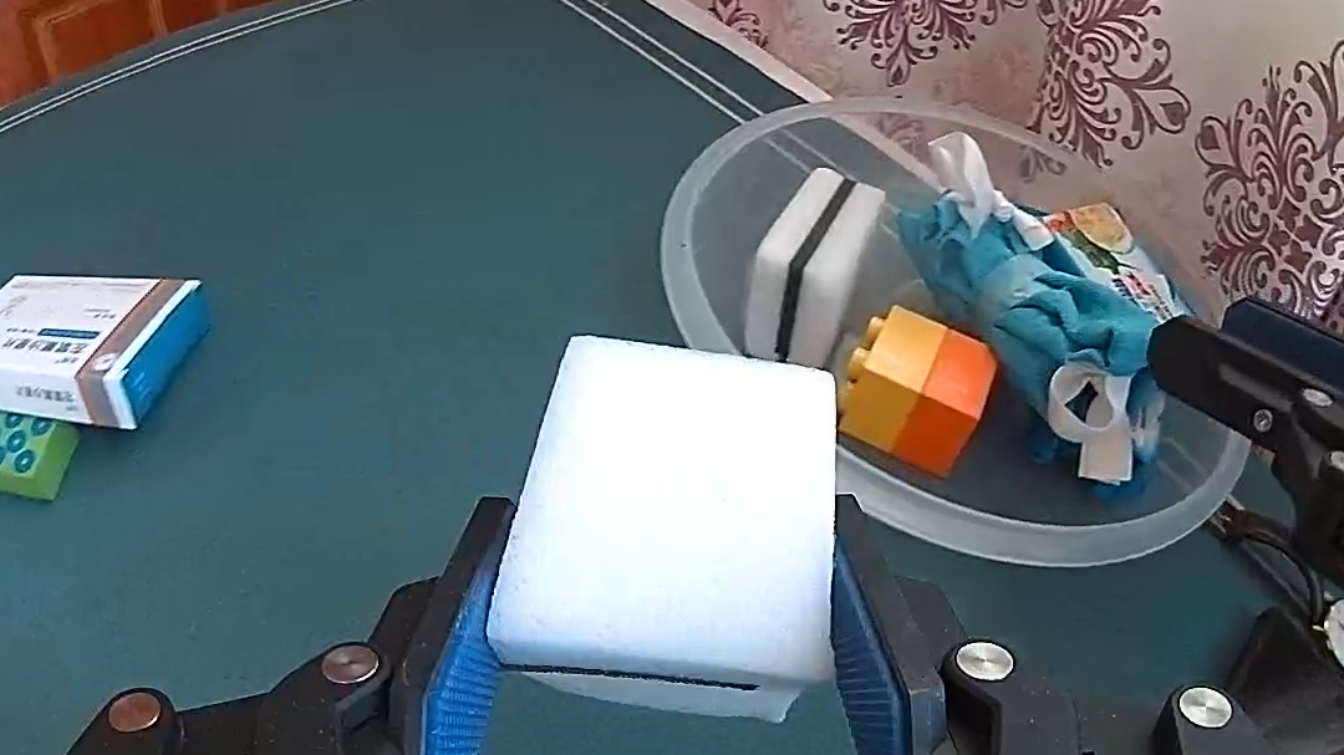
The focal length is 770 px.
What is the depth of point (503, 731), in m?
0.167
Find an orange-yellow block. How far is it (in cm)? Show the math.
Position in the image: (920, 382)
Edge pixels: (849, 359), (979, 418)
Span in the image = sqrt((979 - 849)^2 + (418 - 359)^2) = 143 px
True span ≈ 4.2 cm
Depth = focal length * true span / span in the image = 770 * 4.2 / 143 = 22.6 cm
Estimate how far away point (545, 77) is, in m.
0.387
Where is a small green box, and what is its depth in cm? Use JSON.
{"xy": [21, 454], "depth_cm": 18.1}
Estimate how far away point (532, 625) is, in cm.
9.2
